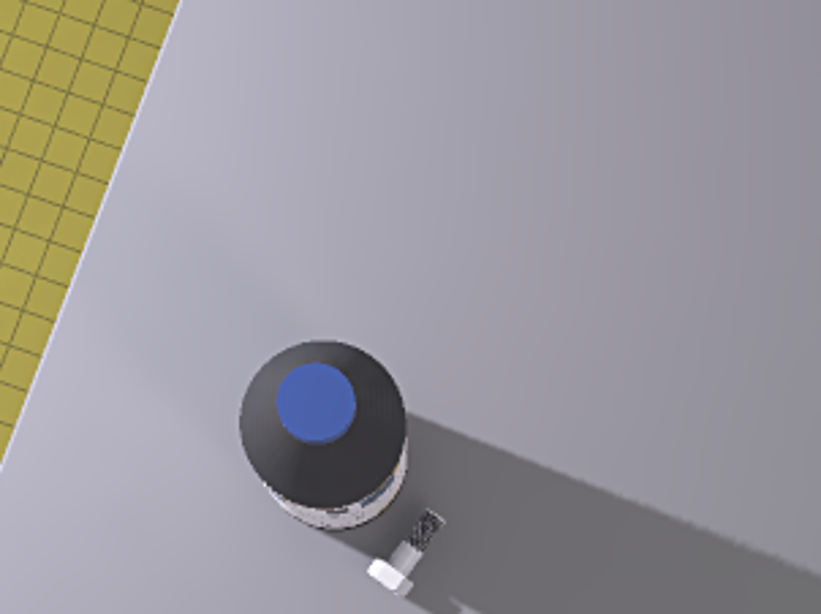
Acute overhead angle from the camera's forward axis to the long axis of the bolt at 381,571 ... 37 deg
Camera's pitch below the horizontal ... 79 deg
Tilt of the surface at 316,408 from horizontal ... 0 deg
